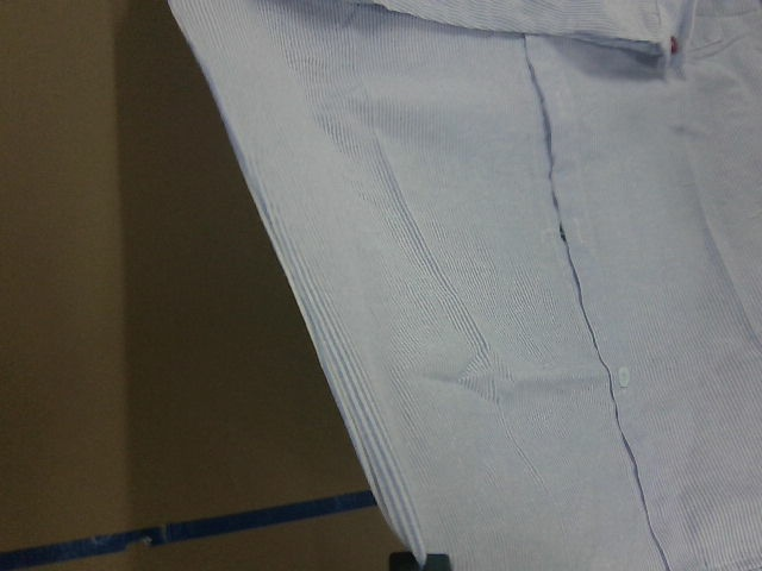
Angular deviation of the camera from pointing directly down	18°
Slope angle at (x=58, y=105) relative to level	0°
